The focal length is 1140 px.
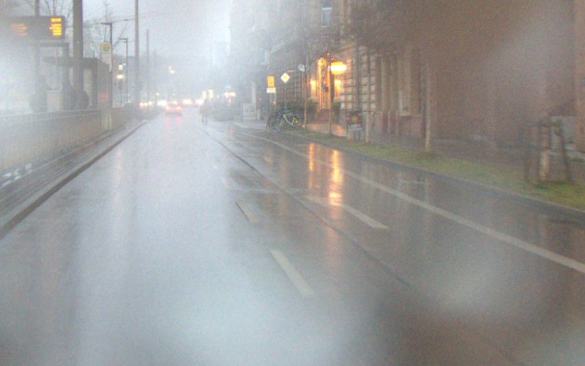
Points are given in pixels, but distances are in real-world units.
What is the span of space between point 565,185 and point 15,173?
32.7 feet

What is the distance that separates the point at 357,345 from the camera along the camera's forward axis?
7550 mm

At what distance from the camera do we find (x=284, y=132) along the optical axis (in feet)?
234

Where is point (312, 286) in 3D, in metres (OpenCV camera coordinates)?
(0.16, 0.84, 9.99)

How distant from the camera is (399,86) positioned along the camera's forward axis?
52.1 m

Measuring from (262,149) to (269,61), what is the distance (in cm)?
545

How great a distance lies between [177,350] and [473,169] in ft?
65.6

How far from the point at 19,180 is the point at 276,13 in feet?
177

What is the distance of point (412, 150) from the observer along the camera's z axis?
116 ft

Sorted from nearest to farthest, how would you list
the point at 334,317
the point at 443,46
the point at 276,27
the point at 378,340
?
1. the point at 378,340
2. the point at 334,317
3. the point at 443,46
4. the point at 276,27

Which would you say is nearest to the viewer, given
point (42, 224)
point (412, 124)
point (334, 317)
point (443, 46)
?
point (334, 317)

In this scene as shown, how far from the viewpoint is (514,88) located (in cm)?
3675

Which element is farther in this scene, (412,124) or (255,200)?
(255,200)

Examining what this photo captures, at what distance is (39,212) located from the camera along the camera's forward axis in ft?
51.0

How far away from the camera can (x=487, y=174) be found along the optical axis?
2559cm

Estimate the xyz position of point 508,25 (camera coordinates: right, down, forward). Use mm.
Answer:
(6749, -4746, 36545)

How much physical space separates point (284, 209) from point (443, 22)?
33.1 metres

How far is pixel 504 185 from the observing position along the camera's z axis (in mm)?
22426

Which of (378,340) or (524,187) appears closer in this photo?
(378,340)

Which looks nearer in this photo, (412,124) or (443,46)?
(443,46)

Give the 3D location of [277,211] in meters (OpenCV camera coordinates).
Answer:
(-0.95, 1.68, 71.60)

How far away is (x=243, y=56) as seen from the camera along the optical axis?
72.8 m

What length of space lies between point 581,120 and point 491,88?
6.68 meters
